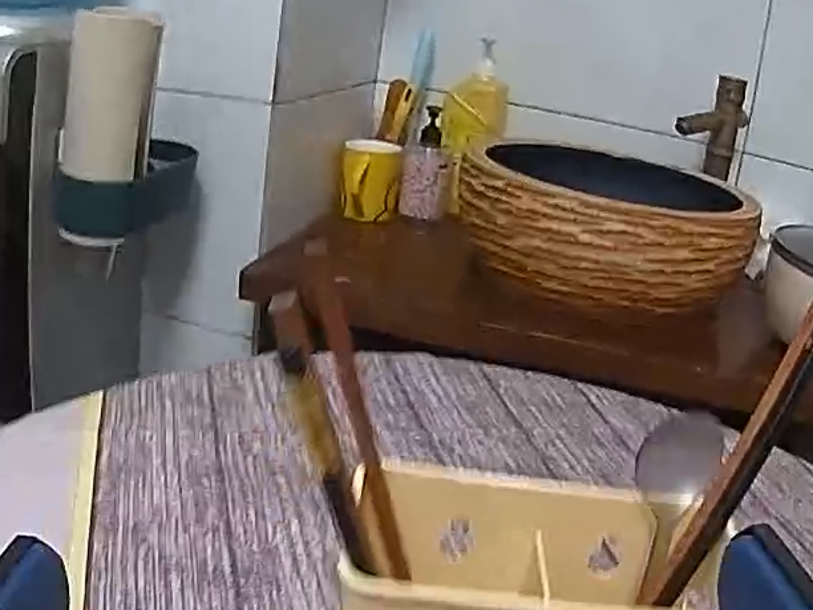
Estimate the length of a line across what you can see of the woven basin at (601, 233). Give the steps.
True span ≈ 34.1 cm
Edge pixels: (459, 200), (744, 266)
Span in the image = √((744 − 459)² + (266 − 200)²) = 293 px
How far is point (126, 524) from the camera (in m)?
0.467
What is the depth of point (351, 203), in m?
1.167
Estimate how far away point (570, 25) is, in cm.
117.6
